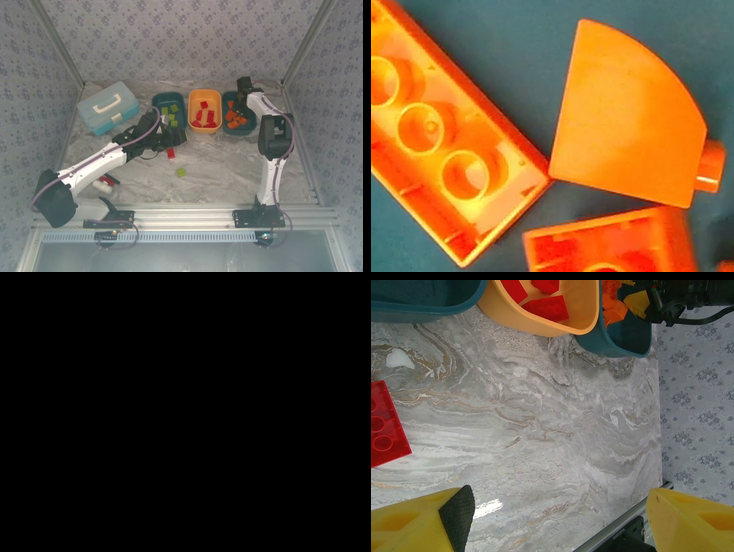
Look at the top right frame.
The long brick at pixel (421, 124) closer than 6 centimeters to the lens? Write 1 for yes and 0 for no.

0

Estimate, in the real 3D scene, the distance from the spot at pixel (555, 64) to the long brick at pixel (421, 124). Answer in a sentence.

The real-world distance between the spot at pixel (555, 64) and the long brick at pixel (421, 124) is approximately 3.7 centimeters.

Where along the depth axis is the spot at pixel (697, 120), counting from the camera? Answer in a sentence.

The spot at pixel (697, 120) sits 9.6 centimeters from the camera.

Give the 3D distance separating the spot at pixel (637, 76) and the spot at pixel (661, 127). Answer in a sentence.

A straight line from the spot at pixel (637, 76) to the spot at pixel (661, 127) would be 1.1 centimeters long.

